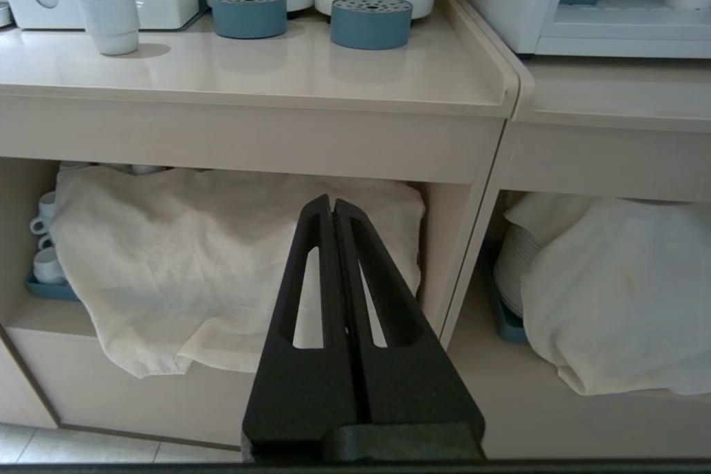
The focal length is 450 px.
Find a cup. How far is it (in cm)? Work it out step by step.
Location: (108, 5)
Edge pixels: (85, 27), (138, 16)
Span in pixels = sqrt((138 - 85)**2 + (27 - 16)**2) = 54 px
True span ~ 7.2 cm
Depth = focal length * true span / span in pixels = 450 * 7.2 / 54 = 60.0 cm
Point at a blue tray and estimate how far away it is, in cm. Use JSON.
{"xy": [508, 321], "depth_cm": 85.0}
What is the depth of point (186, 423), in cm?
102.4
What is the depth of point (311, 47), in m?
0.663
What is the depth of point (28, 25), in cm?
74.9
